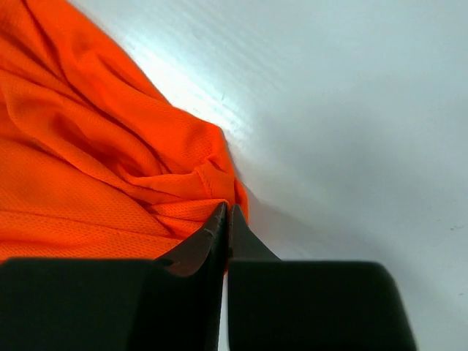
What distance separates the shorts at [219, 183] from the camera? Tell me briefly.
That's 17 cm.
